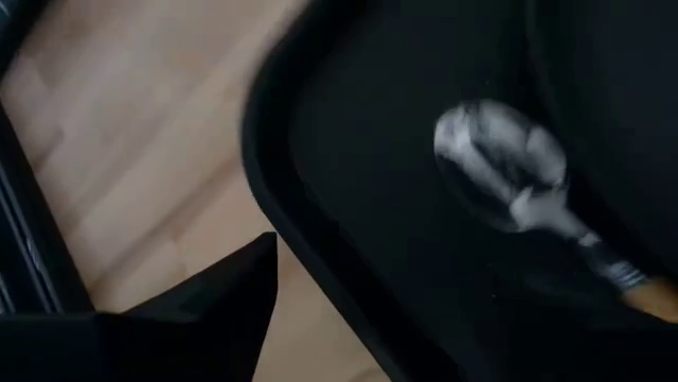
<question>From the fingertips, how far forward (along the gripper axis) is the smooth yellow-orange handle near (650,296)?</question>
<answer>1.7 cm</answer>
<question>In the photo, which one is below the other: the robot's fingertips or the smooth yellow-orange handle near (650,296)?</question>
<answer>the smooth yellow-orange handle near (650,296)</answer>
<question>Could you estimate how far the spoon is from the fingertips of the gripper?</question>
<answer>8.1 cm</answer>
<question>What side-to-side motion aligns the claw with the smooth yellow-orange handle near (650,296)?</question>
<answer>right by 11.3 cm</answer>
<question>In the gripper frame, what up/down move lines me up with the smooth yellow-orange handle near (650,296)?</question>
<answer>down by 2.9 cm</answer>
